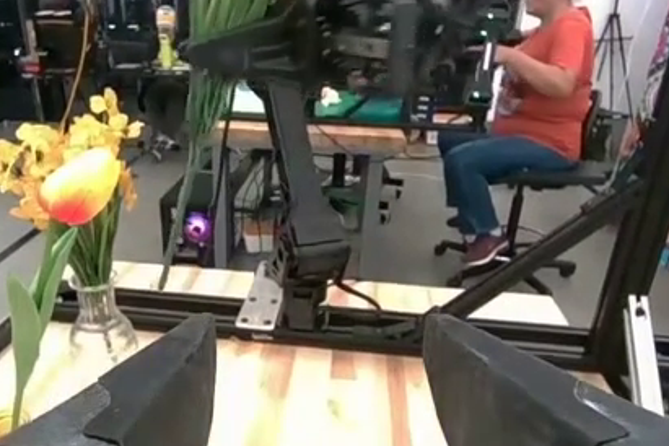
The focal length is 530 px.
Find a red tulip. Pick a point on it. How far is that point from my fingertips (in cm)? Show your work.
Where the fingertips would meet: at (321, 341), depth ≈ 11.0 cm
Red tulip: at (77, 192), depth ≈ 28.4 cm
Ahead = object depth - fingertip depth = 28.4 - 11.0 = 17.4 cm
Right of the fingertips ≈ -11.5 cm
Down from the fingertips ≈ -5.0 cm
Straight-line distance = √(ahead² + right² + down²) = √(17.4² + (-11.5)² + (-5.0)²) = 21.4 cm
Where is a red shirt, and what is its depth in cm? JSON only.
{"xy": [536, 116], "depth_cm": 222.2}
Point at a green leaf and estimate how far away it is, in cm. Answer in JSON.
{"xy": [56, 262], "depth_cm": 31.9}
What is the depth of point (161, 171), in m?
4.40
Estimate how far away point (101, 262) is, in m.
0.52
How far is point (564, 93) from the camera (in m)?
2.11
